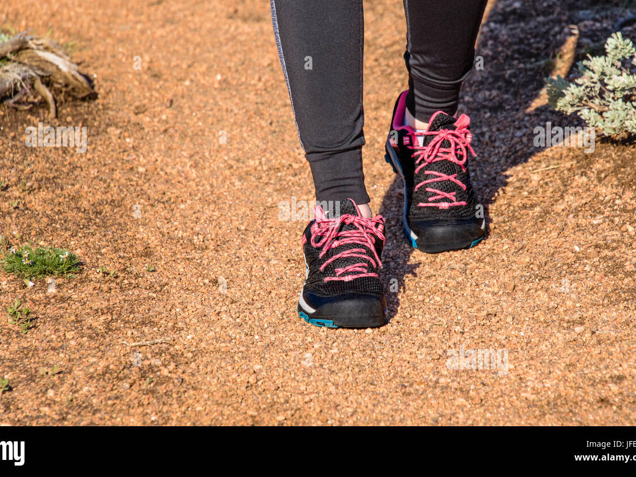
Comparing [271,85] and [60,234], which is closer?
[60,234]

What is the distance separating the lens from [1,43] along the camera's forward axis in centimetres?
370

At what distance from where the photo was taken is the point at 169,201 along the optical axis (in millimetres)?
3096

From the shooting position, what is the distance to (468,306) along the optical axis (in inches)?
90.9

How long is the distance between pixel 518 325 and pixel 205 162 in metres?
2.01

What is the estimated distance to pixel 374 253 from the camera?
2222 millimetres

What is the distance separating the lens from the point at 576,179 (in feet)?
9.46

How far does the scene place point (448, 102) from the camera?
2.50 m

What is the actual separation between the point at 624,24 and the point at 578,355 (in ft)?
9.81

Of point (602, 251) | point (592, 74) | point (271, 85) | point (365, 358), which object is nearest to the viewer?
point (365, 358)

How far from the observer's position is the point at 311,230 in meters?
2.29

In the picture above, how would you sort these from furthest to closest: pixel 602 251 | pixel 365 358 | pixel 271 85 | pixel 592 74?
pixel 271 85
pixel 592 74
pixel 602 251
pixel 365 358

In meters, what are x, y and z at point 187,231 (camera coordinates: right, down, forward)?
(-0.64, -0.03, 2.88)

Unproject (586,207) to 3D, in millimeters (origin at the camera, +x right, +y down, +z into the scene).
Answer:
(1222, -139, 2702)

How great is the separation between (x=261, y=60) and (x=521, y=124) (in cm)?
192

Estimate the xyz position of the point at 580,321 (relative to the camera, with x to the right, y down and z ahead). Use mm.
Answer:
(952, 301, 2155)

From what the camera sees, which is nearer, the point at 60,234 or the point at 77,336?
the point at 77,336

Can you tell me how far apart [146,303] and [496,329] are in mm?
1370

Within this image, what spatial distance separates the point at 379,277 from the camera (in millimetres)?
2205

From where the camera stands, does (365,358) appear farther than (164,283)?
No

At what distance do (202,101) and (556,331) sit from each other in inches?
107

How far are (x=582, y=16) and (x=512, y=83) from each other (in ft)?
3.26

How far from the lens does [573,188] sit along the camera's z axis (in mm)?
2841
